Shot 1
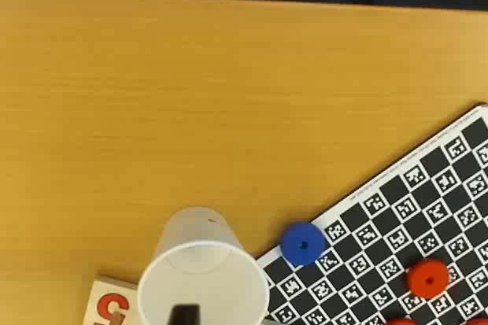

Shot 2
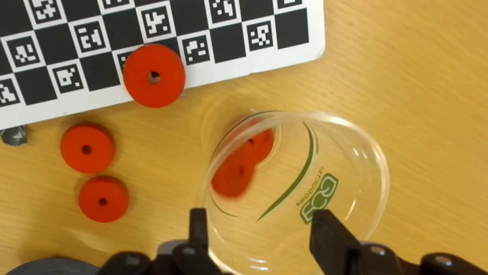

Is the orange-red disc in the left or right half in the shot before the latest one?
Right
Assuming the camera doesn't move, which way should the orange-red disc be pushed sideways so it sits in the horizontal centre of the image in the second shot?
Right
